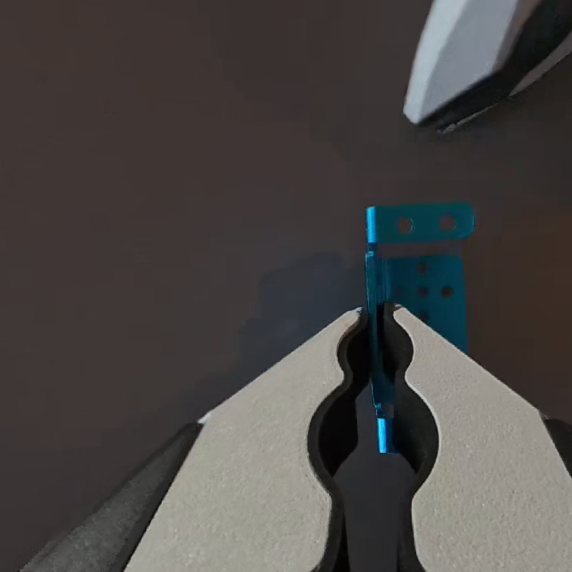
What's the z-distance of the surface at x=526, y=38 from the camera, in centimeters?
The depth is 14.7 cm.

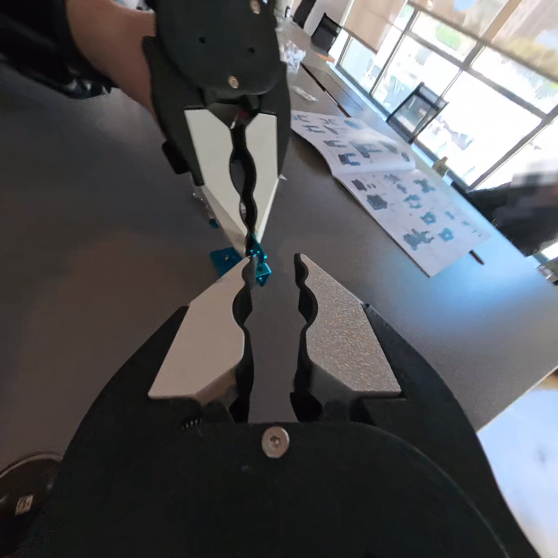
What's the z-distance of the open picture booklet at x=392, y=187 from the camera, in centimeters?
The depth is 42.4 cm.

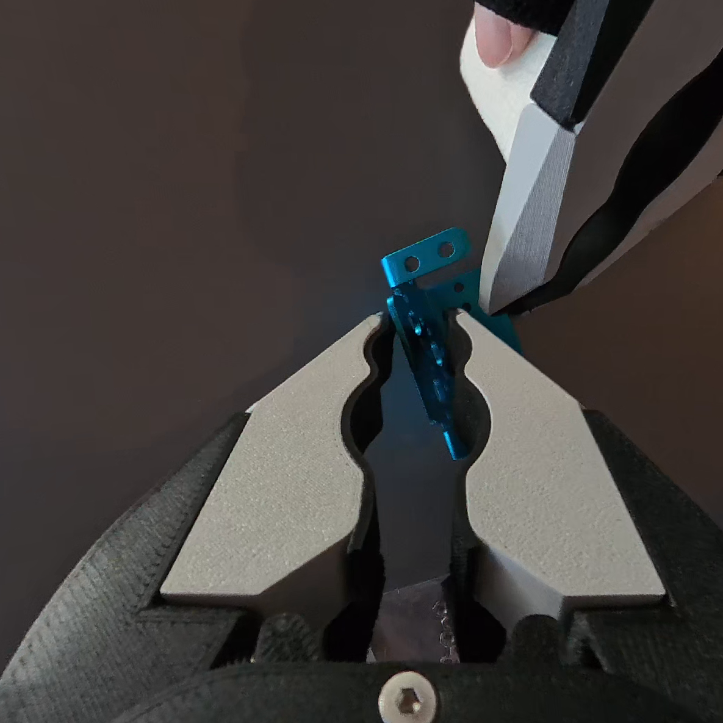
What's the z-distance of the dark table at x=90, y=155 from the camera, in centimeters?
The depth is 17.1 cm.

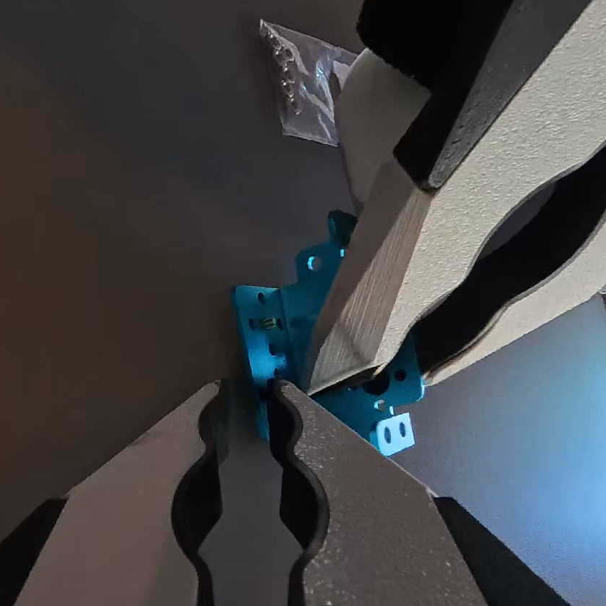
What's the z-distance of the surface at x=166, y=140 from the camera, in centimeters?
The depth is 17.3 cm.

